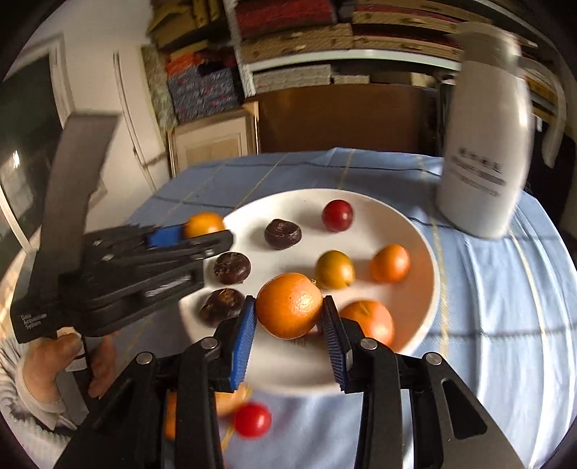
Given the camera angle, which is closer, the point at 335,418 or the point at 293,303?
the point at 293,303

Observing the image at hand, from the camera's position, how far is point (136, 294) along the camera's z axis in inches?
3.32

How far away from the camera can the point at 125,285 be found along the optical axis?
3.08 inches

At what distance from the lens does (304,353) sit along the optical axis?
16.7cm

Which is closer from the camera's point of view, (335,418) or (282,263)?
(335,418)

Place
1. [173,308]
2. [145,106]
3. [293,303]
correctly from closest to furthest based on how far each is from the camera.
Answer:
[293,303]
[173,308]
[145,106]

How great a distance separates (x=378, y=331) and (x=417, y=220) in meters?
0.204

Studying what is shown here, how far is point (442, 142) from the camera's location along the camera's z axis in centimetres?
73.2

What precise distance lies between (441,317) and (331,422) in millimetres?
139

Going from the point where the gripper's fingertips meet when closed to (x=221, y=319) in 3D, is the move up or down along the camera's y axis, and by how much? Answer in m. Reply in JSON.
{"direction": "down", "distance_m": 0.027}

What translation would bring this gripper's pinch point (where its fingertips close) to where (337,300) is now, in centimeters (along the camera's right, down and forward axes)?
(4.4, 1.6, 7.4)

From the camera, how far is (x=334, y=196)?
0.967 ft

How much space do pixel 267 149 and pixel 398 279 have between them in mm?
1069

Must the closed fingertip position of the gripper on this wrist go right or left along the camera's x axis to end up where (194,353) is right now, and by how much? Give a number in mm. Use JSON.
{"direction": "left", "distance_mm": 35}

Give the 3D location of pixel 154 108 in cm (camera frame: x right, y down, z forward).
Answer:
(-87.2, -87.9, 102.8)

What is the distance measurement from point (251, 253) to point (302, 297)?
17.0 cm

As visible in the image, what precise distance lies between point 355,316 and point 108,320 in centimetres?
14.7

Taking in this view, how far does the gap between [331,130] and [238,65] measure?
60.8 centimetres

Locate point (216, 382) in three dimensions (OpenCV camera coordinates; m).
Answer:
(-0.024, 0.045, 0.059)

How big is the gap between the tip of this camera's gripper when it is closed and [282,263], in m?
0.123

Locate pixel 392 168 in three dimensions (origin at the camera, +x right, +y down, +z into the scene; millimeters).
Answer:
(205, -154, 390)

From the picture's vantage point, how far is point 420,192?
12.59 inches

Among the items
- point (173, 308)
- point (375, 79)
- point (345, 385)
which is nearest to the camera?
point (345, 385)

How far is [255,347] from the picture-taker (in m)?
0.176

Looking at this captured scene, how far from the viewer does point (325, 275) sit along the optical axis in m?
0.196

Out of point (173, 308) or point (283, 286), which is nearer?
point (283, 286)

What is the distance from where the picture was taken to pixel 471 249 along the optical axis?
219mm
